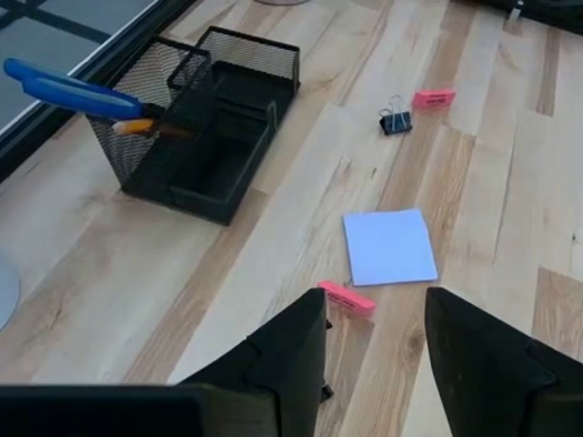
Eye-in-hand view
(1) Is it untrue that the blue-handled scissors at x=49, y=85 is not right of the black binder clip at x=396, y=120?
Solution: no
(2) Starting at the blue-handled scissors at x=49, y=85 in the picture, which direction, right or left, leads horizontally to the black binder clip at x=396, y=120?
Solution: right
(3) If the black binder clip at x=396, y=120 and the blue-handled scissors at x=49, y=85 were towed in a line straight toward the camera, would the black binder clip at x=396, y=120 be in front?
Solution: no
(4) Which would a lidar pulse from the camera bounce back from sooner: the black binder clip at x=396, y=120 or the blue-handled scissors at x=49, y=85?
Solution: the blue-handled scissors
